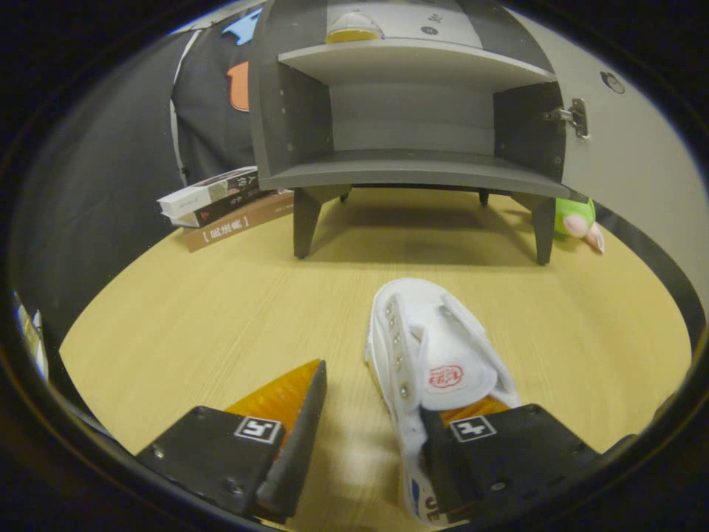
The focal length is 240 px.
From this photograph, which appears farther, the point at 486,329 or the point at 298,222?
the point at 298,222

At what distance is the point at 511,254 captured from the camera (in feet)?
1.03

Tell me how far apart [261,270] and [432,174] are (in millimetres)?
255

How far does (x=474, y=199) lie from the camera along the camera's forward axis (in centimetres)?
54.3

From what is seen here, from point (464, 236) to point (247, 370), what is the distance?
37.1cm

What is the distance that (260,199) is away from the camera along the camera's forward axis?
1.604ft

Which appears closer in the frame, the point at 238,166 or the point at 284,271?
the point at 284,271

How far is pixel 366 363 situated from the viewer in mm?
176

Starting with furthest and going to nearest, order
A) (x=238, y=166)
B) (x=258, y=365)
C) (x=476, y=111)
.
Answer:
(x=238, y=166) > (x=476, y=111) > (x=258, y=365)

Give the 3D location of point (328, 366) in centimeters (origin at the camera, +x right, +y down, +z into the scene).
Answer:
(-2.1, 9.1, 17.5)

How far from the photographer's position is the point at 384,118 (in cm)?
41.3

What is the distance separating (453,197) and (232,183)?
1.696ft

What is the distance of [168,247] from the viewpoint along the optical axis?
1.449 ft

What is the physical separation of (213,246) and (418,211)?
1.365 ft

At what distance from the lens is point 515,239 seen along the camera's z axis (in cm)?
35.3

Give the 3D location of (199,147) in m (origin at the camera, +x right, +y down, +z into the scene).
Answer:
(-0.572, -0.506, 0.647)

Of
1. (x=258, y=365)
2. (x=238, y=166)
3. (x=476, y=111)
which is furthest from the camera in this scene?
(x=238, y=166)

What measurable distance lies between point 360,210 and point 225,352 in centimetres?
40.2

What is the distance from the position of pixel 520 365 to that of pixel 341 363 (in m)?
0.15

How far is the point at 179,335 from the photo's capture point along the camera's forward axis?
0.671 feet

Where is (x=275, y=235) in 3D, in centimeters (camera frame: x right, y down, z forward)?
(-14.4, -6.5, 42.1)

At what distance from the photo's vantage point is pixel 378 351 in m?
0.16

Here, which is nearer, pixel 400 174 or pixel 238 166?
pixel 400 174
